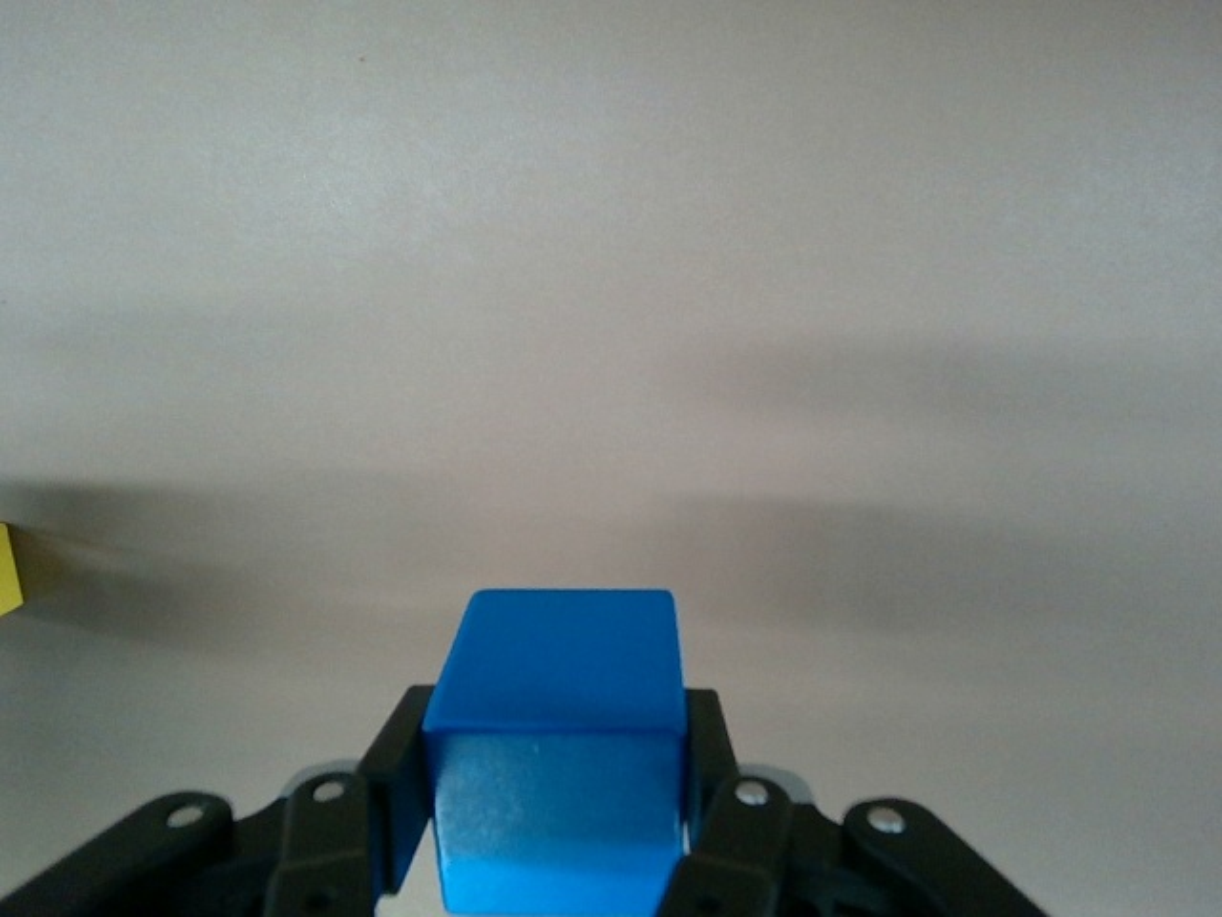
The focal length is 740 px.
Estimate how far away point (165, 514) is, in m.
0.39
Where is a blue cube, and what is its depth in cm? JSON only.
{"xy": [556, 734], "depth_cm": 13.2}
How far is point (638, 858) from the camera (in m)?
0.14
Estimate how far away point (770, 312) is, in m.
0.33
